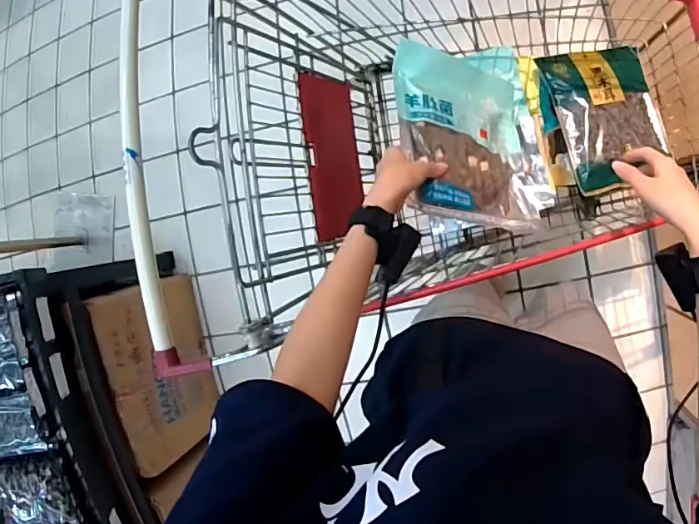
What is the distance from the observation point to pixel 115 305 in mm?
1278

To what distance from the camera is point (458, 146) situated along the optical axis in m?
0.702

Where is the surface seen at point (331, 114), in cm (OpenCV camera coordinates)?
(-3.6, -23.7, 81.7)

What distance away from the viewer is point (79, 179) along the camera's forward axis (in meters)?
1.782

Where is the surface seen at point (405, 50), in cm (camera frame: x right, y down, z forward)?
(7.2, -31.5, 72.1)

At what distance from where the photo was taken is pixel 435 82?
728mm

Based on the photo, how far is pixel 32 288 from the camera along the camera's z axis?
3.239 feet

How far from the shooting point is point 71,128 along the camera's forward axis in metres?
1.783

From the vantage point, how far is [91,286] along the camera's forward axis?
1213mm

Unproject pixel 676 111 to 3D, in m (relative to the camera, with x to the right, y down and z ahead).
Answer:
(0.573, -0.269, 0.749)

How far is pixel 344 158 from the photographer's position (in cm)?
81.0

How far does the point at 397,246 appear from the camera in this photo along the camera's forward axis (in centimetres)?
55.9
